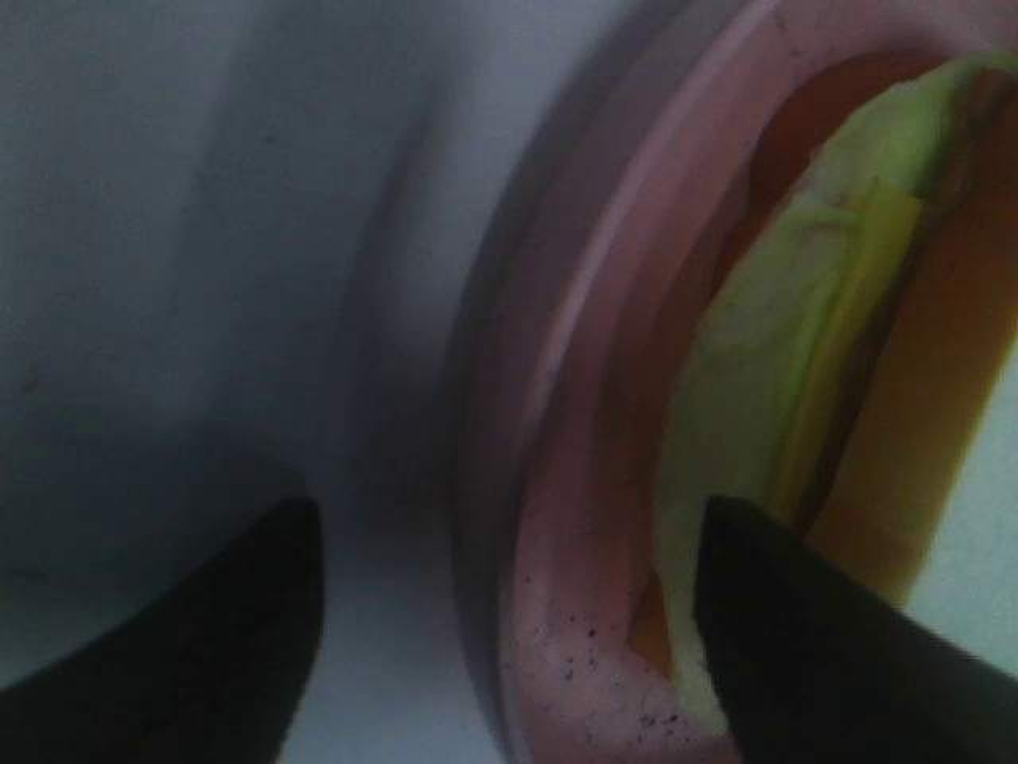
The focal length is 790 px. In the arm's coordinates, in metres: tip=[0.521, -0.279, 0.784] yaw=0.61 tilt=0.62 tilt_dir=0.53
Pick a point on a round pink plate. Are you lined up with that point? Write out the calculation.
Round pink plate: pixel (549, 479)
Spot straight below the gripper: (459, 512)
Gap right in the picture ≈ 0.023 m
Gap up in the picture ≈ -0.005 m, ignoring height (the point only appears above the landing spot because of the viewpoint)
Picture right, in the arm's axes = (cos(yaw), sin(yaw)) = (cos(0.61), sin(0.61)) = (0.820, 0.573)
Picture up, in the arm's axes = (-sin(yaw), cos(yaw)) = (-0.573, 0.820)
Move = gap right × picture right + gap up × picture up = 0.023 × (0.820, 0.573) + (-0.005) × (-0.573, 0.820) = (0.022, 0.009) m
Goal = tip + move = (0.521, -0.279) + (0.022, 0.009) = (0.543, -0.270) m
Length of the move = √(0.022² + 0.009²) = 0.024 m
Lined up (within 0.02 m)? 0.024 ≥ 0.02, so no
